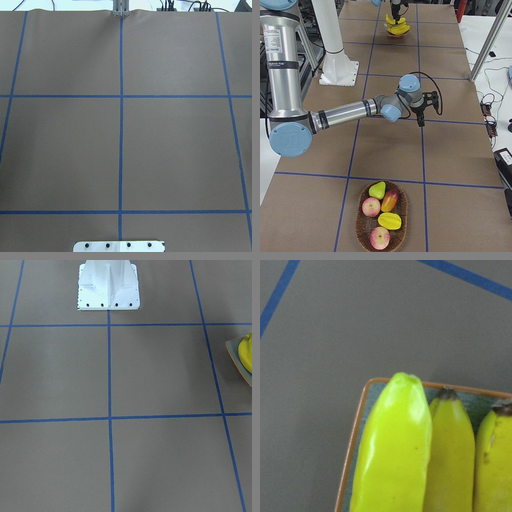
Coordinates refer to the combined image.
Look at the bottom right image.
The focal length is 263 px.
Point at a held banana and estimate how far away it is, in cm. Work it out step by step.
Pixel: (388, 453)
Endpoints: (359, 450), (428, 459)
Apparent size = sqrt((428 - 359)^2 + (459 - 450)^2) = 70 px
True size ≈ 3.3 cm
Depth = focal length * true size / apparent size = 263 * 3.3 / 70 = 12.4 cm
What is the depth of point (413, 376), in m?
0.12
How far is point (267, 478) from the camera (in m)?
0.24
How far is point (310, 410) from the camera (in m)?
0.24
